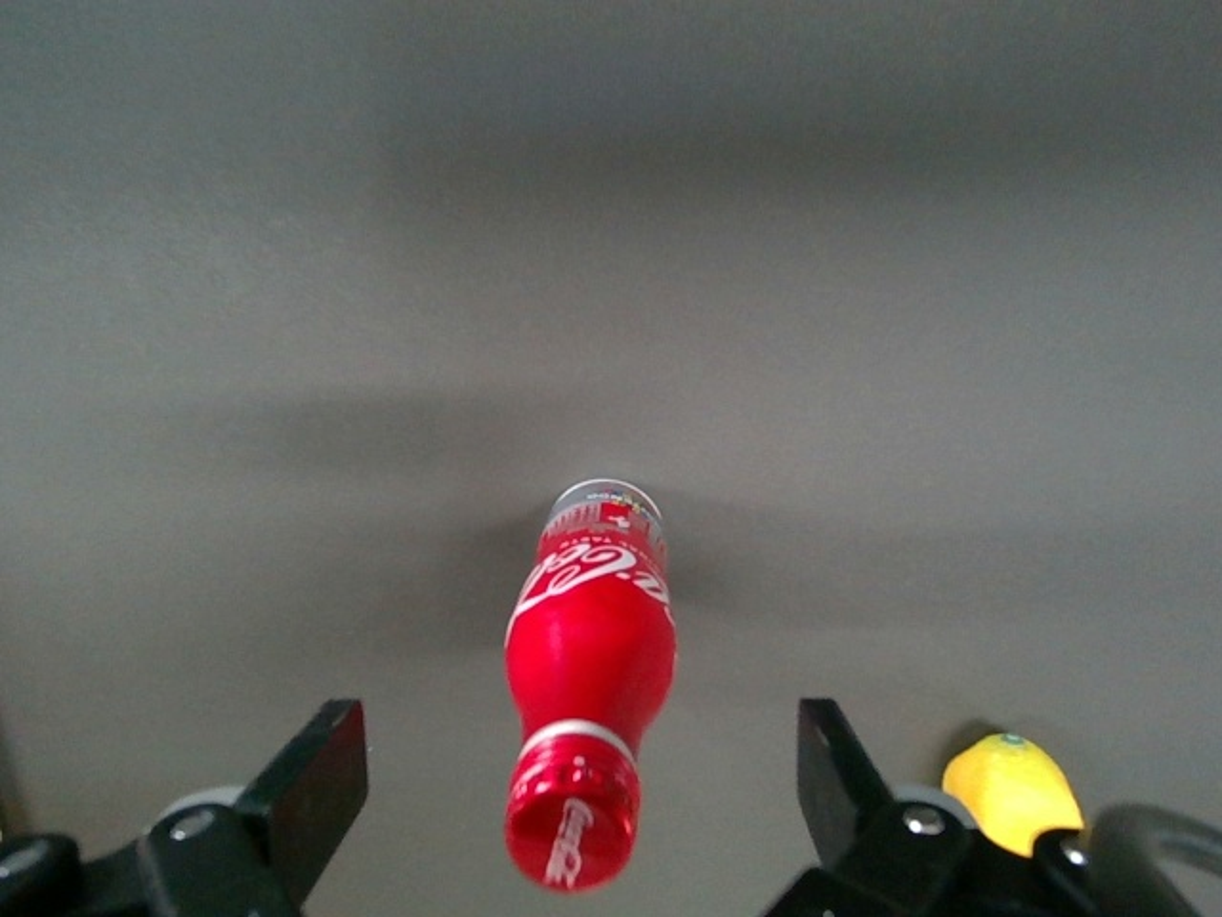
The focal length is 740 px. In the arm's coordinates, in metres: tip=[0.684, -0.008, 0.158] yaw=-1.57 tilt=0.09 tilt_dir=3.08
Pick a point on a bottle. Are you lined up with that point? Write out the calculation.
Bottle: pixel (589, 652)
Where the gripper would land: (579, 664)
Gap right in the picture ~ 0.001 m
Gap up in the picture ~ 0.000 m
Picture right, in the arm's axes = (cos(yaw), sin(yaw)) = (cos(-1.57), sin(-1.57)) = (0.001, -1.000)
Picture up, in the arm's axes = (-sin(yaw), cos(yaw)) = (1.000, 0.001)
Move = gap right * picture right + gap up * picture up = 0.001 * (0.001, -1.000) + 0.000 * (1.000, 0.001) = (0.000, -0.001) m
New position = tip + move = (0.684, -0.008) + (0.000, -0.001) = (0.684, -0.009) m
Length of the move = sqrt(0.000**2 + (-0.001)**2) = 0.001 m
Lined up (within 0.02 m)? 0.001 < 0.02, so yes
